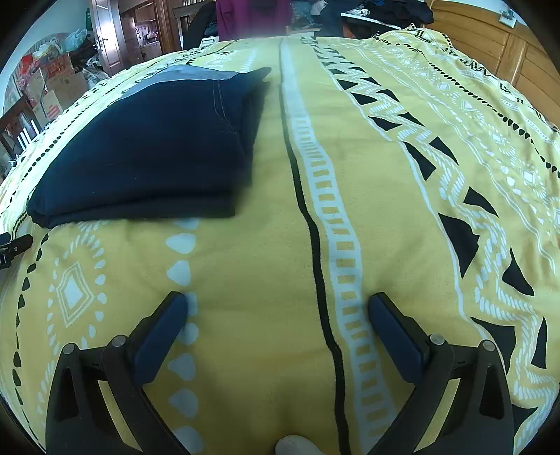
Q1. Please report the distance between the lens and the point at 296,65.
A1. Somewhere near 33.3 cm.

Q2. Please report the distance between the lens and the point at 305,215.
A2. Somewhere near 12.5 cm.

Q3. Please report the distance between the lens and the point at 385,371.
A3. Somewhere near 7.5 cm.

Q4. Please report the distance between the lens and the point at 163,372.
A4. Somewhere near 7.8 cm.

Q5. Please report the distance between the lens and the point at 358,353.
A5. Somewhere near 8.2 cm.

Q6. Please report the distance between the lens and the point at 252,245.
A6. Somewhere near 11.6 cm.

